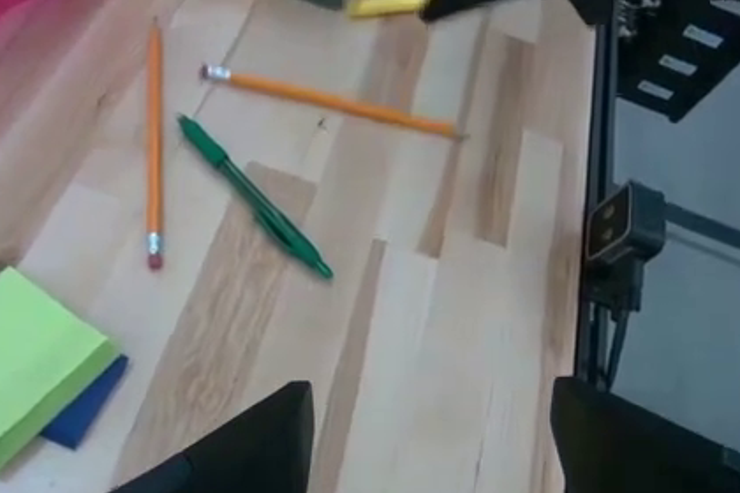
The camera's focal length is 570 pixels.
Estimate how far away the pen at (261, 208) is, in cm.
36.4
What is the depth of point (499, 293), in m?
0.371
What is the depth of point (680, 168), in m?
1.752
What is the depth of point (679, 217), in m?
1.658
